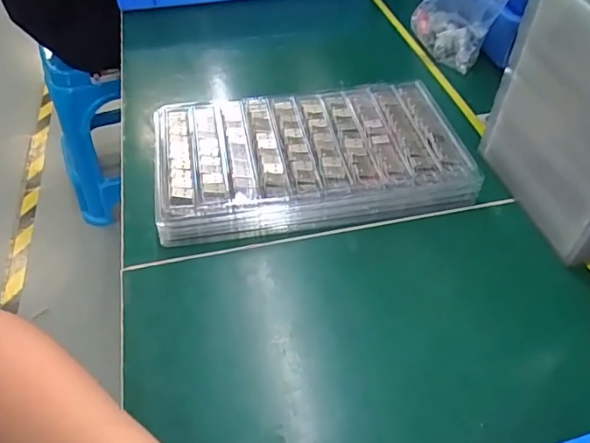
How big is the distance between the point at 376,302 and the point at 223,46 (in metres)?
0.469

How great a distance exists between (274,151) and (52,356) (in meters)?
0.273

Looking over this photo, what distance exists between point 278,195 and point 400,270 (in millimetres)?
124

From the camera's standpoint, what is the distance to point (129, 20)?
753 mm

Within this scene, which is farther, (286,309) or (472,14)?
(472,14)

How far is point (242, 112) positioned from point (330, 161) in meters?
0.115

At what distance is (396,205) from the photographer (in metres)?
0.460

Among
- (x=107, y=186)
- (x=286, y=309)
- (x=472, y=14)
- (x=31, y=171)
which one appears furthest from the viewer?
(x=31, y=171)

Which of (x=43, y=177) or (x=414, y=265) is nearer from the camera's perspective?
(x=414, y=265)

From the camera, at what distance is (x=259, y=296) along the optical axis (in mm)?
410

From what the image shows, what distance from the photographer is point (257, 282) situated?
418 millimetres

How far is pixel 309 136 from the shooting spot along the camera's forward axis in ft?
1.627

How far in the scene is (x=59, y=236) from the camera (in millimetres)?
1566

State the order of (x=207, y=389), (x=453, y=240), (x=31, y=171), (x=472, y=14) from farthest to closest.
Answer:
(x=31, y=171) > (x=472, y=14) > (x=453, y=240) > (x=207, y=389)

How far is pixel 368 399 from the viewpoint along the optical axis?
354 mm

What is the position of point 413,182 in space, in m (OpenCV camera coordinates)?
(0.109, -0.036, 0.457)

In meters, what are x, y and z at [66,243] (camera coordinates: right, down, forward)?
(-0.712, 0.070, 1.559)

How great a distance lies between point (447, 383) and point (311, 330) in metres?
0.107

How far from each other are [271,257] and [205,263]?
0.191 feet

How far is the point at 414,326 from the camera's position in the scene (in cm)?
38.9

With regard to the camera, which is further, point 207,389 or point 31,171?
point 31,171

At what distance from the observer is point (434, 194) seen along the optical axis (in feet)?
1.517

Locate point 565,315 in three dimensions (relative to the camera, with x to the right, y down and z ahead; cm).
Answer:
(23.6, 8.2, 43.4)
